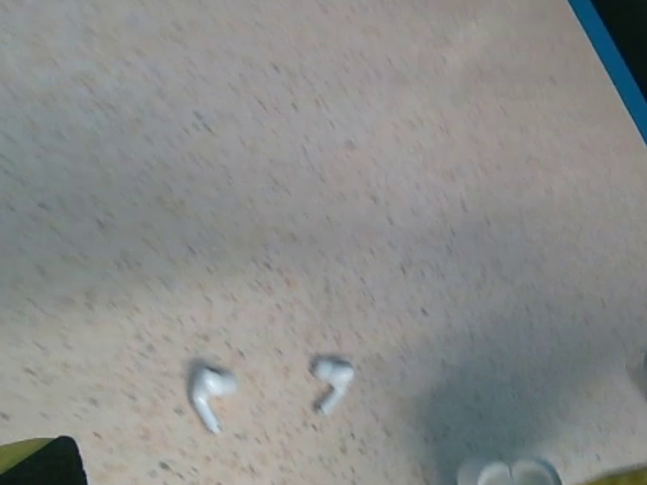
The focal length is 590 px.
Input: For this image, is pixel (229, 326) less than 20 cm away from the camera? Write 1 for yes and 0 for no.
Output: 0
Input: Find the distance between pixel (73, 213) and the camera. Measure in centimeters.
Output: 31.5
Input: From where the camera stands, is pixel (130, 397) or pixel (79, 479) closer?
Output: pixel (79, 479)
Input: is pixel (506, 190) behind pixel (637, 81) depth-wise
Write 1 for yes and 0 for no.
Output: 0
